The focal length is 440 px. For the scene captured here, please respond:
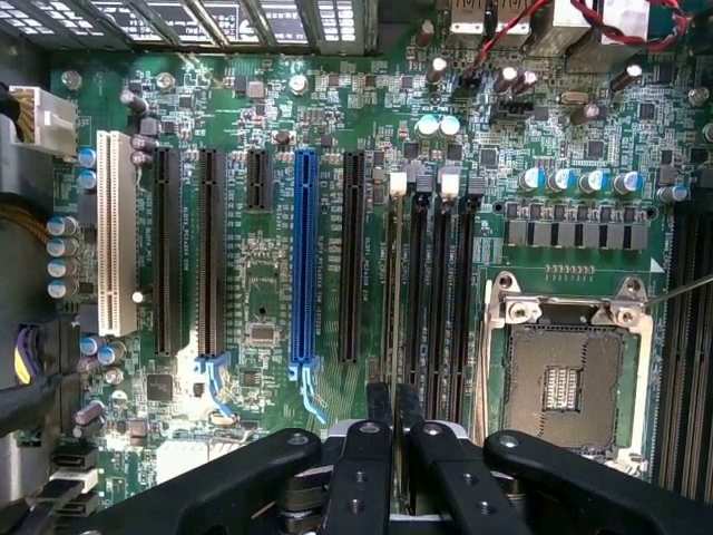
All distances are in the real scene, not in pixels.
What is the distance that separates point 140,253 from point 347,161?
0.100 m

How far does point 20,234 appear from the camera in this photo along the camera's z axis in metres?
0.182

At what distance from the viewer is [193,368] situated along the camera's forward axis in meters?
0.197

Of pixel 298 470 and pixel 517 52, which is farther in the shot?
pixel 517 52

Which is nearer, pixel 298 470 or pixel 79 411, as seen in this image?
pixel 298 470

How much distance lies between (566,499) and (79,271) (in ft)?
0.662

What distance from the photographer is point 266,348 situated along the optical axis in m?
0.196

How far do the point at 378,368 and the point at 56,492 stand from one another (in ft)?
0.486

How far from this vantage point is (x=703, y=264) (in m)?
0.185

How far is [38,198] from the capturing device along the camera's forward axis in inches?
7.43

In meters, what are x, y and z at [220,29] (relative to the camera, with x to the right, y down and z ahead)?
(-0.053, -0.095, 0.170)

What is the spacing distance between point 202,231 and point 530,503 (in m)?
0.150

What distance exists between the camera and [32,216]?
0.183 metres

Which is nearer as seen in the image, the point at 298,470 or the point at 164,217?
the point at 298,470

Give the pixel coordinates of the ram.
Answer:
[396,302]

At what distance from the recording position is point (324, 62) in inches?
7.32

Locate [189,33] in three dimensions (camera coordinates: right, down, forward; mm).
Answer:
(-68, -98, 178)

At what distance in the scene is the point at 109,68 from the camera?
0.187 meters
